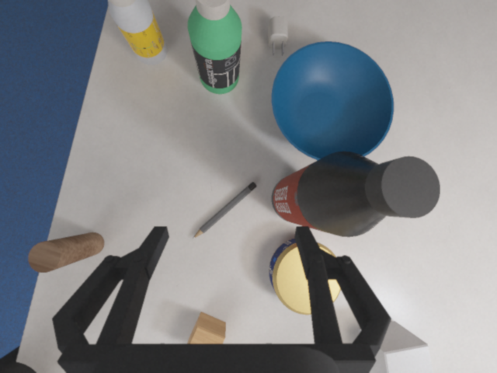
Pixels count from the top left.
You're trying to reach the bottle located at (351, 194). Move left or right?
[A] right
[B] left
A
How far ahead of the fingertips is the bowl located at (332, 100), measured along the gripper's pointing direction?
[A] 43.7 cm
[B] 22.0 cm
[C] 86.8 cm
B
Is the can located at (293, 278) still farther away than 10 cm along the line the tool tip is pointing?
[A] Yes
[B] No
B
